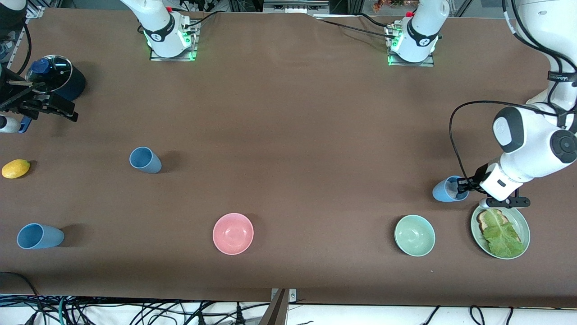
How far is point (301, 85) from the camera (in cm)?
120.8
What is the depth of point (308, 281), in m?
0.971
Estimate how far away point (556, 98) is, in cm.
69.1
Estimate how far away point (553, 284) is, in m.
0.974
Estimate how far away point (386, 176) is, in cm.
108.7
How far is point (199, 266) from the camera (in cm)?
98.9
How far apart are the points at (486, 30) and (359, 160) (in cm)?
86.4
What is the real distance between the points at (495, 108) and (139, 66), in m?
1.471
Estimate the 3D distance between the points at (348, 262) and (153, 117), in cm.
91.5
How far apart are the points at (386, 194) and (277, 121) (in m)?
0.499
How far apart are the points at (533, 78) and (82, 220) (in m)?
1.838
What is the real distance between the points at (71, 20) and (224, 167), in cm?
100.5
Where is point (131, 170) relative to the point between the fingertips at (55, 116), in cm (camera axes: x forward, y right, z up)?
41.2, -4.4, -13.6
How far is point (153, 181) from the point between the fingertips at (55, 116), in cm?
43.8
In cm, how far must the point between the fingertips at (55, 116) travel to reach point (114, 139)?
46.8
